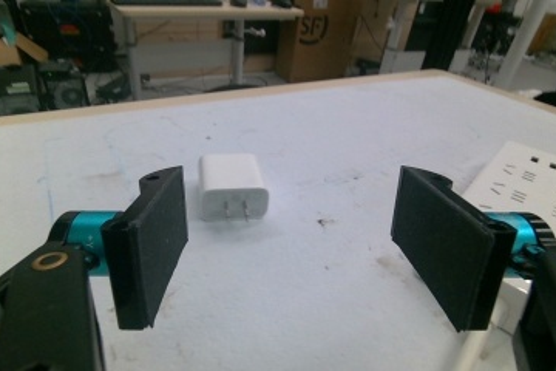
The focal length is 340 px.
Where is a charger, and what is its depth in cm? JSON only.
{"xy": [233, 187], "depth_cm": 22.8}
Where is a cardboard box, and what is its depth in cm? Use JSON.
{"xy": [317, 36], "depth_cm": 256.3}
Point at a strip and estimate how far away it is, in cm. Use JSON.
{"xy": [544, 181], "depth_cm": 26.7}
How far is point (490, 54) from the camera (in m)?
2.59
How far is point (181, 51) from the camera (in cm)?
181.9
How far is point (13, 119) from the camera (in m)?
0.35
